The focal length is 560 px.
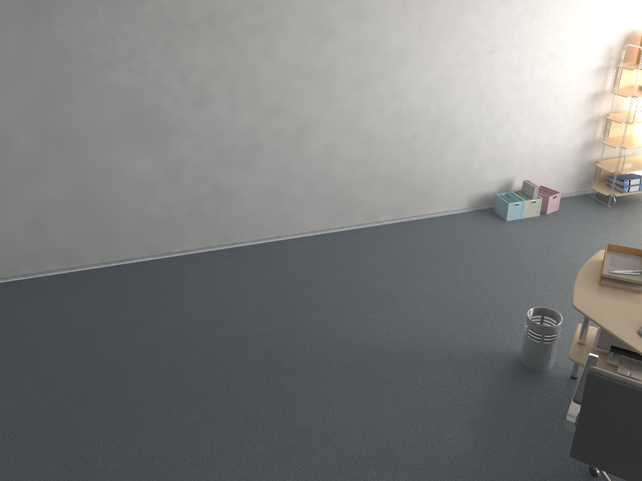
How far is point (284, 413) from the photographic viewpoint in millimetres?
3366

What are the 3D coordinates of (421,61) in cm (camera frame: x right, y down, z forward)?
(89, -159, 493)

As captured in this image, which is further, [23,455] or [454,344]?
[454,344]

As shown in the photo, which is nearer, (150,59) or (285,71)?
(150,59)

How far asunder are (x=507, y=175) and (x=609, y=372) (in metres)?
3.90

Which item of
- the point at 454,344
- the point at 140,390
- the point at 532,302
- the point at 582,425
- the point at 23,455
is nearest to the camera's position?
the point at 582,425

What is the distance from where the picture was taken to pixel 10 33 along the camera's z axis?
160 inches

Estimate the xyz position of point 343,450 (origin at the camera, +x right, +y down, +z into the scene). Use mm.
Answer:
(124, 1174, 3103)

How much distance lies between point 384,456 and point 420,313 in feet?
4.54

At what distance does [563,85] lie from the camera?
5.39 meters

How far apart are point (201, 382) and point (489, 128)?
11.9 ft

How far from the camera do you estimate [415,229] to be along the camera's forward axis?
544 cm

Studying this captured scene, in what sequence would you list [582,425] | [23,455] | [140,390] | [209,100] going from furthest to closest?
[209,100] → [140,390] → [23,455] → [582,425]

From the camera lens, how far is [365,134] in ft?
16.8

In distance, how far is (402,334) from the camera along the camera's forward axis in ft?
13.1

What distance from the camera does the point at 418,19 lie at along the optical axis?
475 cm

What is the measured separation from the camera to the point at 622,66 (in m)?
5.23

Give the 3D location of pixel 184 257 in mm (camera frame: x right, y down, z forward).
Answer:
(-1259, 153, 5135)

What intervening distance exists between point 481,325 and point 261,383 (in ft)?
5.40

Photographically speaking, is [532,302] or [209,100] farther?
[209,100]

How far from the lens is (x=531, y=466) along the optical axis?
9.71 feet

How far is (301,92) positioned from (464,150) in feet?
5.72

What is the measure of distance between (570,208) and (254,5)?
3.69 meters
